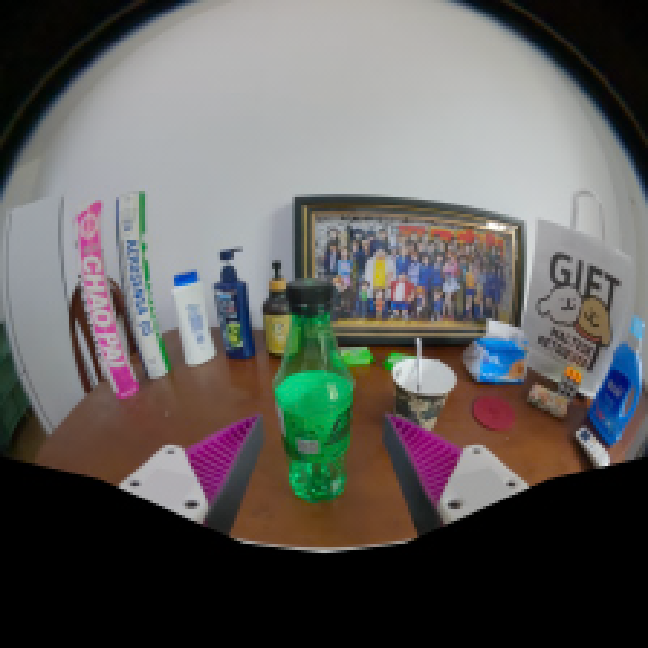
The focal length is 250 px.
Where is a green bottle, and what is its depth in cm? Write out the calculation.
Position in the image: (313, 386)
Endpoints: (276, 390), (351, 390)
Size in pixels = 351 - 276 = 75 px
Real size: about 5.7 cm
Distance from the camera = focal length * real size / size in pixels = 250 * 5.7 / 75 = 19.0 cm
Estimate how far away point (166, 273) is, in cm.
67.4
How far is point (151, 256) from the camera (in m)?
0.656
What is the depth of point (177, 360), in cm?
54.2
